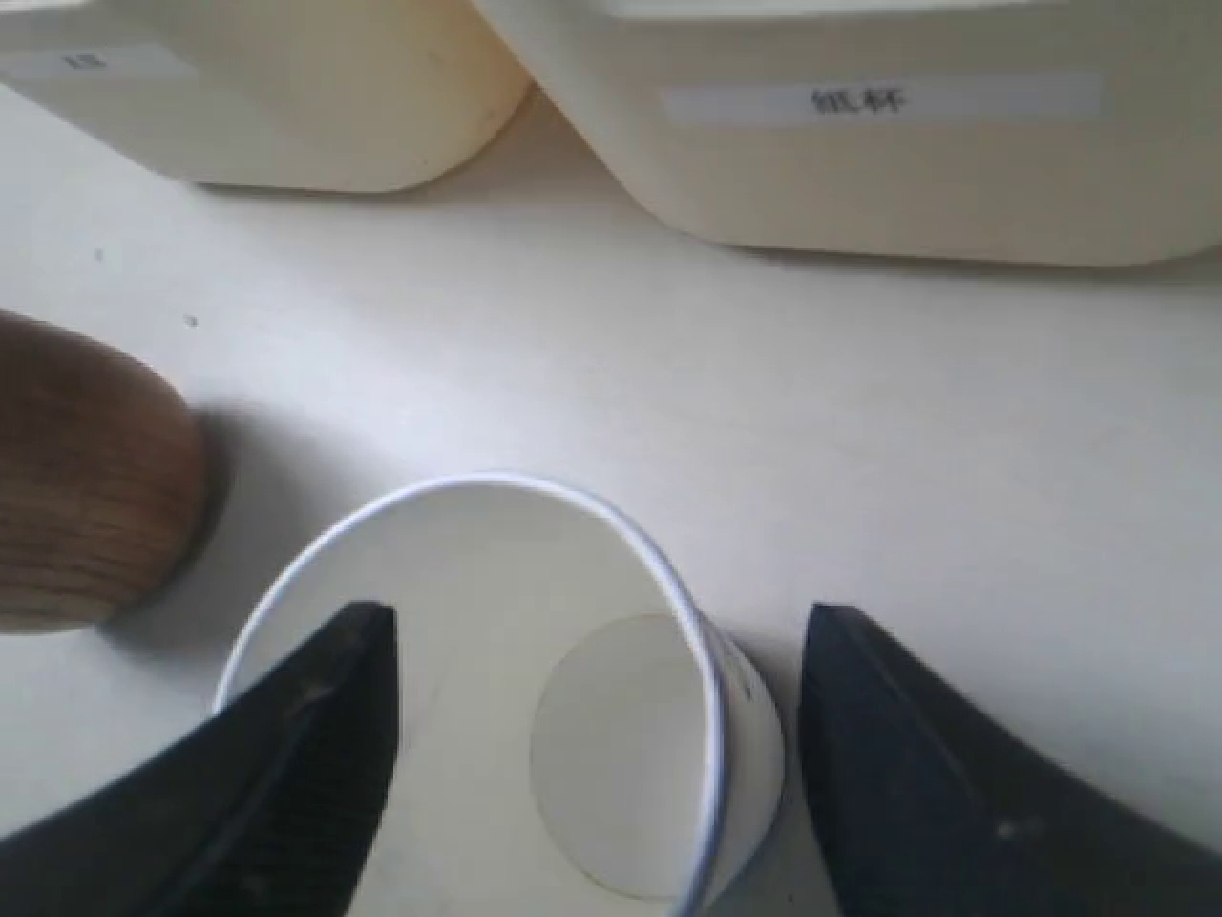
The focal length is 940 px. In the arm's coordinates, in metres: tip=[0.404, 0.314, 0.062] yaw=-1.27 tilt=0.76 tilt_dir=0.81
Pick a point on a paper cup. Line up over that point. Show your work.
Paper cup: pixel (592, 772)
Going straight down, the gripper lands at: (749, 682)
Error right in the image ≈ -0.035 m
Error up in the image ≈ -0.017 m
Image right, in the arm's axes = (cos(yaw), sin(yaw)) = (cos(-1.27), sin(-1.27)) = (0.296, -0.955)
Image up, in the arm's axes = (-sin(yaw), cos(yaw)) = (0.955, 0.296)
Move = error right × image right + error up × image up = -0.035 × (0.296, -0.955) + (-0.017) × (0.955, 0.296) = (-0.027, 0.028) m
Goal = tip + move = (0.404, 0.314) + (-0.027, 0.028) = (0.377, 0.342) m
Length of the move = √((-0.027)² + 0.028²) = 0.039 m
Already lined up (within 0.02 m)? 0.039 ≥ 0.02, so no
